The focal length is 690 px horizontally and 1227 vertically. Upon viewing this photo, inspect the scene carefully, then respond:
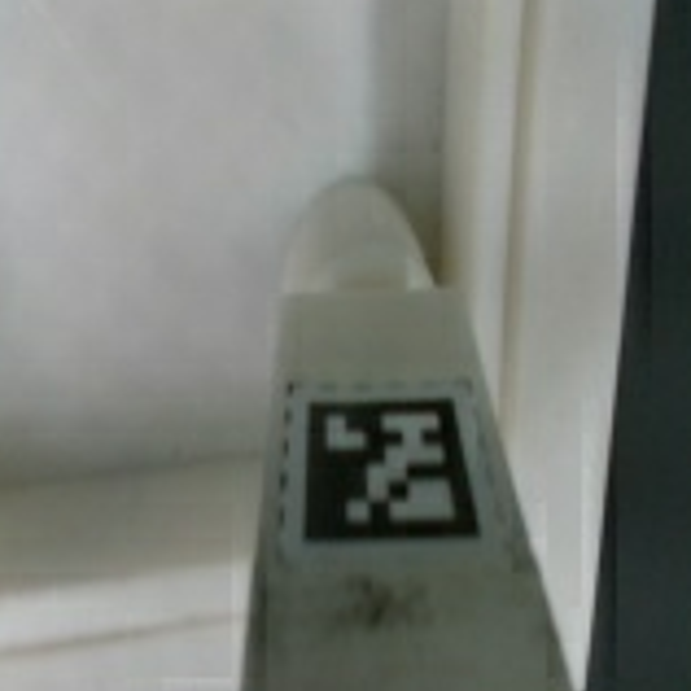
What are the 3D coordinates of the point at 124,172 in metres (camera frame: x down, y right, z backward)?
(-0.020, -0.045, -0.142)

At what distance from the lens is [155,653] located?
13.5 cm

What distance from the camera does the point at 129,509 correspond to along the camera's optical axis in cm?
14.8

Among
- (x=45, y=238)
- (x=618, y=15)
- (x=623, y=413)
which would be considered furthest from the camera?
(x=623, y=413)

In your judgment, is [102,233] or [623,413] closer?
[102,233]

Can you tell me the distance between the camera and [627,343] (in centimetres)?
16.7

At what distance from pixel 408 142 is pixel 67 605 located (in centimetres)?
8.7

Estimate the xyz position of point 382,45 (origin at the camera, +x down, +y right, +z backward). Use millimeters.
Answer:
(-35, 8, -144)

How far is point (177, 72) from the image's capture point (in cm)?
14.0

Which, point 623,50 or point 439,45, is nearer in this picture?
point 623,50

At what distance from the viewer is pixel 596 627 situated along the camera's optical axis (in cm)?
18.4

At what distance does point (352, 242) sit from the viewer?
129 millimetres

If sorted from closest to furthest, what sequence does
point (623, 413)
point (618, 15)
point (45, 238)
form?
point (618, 15) → point (45, 238) → point (623, 413)

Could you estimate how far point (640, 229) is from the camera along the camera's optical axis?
0.530 ft

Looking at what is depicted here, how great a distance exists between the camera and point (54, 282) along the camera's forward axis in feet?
0.476

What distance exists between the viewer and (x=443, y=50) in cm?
14.6

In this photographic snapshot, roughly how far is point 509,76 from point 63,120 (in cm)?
8.6

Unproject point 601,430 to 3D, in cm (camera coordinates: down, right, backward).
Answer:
(1.0, 5.1, -13.9)

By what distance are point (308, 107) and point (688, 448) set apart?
10.9cm

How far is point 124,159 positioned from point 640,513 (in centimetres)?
13.5

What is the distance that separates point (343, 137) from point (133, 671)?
0.245 ft
